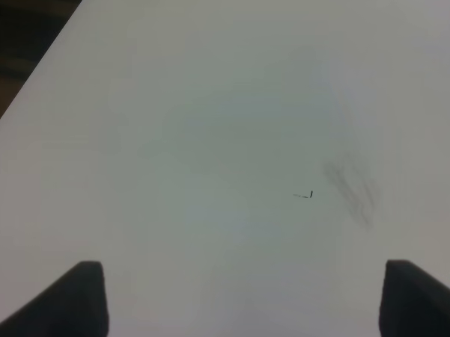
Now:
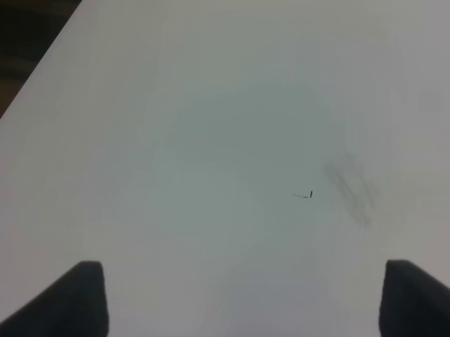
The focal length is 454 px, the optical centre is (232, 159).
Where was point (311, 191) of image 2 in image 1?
[312, 191]
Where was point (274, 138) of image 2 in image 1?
[274, 139]
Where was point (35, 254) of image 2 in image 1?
[36, 255]
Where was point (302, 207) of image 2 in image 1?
[303, 207]
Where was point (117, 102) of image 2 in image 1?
[118, 103]
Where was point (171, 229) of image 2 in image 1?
[171, 230]
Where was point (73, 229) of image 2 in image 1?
[74, 229]
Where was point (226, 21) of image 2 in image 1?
[226, 21]
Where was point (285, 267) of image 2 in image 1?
[285, 268]
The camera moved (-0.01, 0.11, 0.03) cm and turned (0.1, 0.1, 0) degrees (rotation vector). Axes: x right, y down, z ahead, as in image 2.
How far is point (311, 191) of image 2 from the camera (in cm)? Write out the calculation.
In image 1: (312, 191)
Lens distortion: small
Corrected for the turn = (312, 191) rotated by (-0.1, -0.1, 0) degrees = (311, 192)
Disparity in y = 192 - 191 = 1 px, too small to triangulate
Estimated depth ≈ 42.1 cm
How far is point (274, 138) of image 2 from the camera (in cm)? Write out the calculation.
In image 1: (274, 139)
Lens distortion: small
Corrected for the turn = (274, 139) rotated by (-0.1, -0.1, 0) degrees = (273, 140)
Disparity in y = 140 - 138 = 2 px, too small to triangulate
Estimated depth ≈ 45.2 cm
